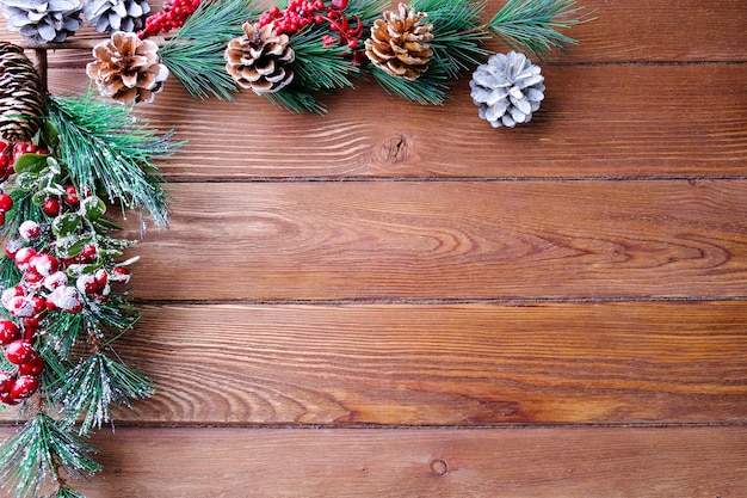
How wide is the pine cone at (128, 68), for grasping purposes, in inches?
~2.0in.

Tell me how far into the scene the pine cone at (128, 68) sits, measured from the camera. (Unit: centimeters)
~68.1cm.

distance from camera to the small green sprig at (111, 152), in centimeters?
~68.2cm.

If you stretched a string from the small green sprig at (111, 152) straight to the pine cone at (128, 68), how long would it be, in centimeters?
~5.8cm.

